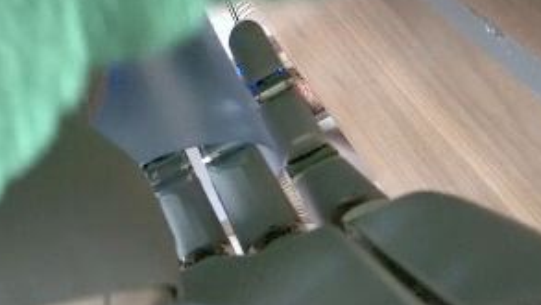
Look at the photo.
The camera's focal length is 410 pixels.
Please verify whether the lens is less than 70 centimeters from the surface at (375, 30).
Yes.
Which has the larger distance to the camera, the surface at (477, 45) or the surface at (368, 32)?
surface at (368, 32)
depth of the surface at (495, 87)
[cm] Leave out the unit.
26.9
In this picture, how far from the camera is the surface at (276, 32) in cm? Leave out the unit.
60.8
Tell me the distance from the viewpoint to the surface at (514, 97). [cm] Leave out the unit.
25.9
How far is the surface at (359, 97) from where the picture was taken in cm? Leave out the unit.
44.8
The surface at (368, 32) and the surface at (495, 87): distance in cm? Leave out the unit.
12.3
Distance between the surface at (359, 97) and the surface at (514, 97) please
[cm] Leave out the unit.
19.4
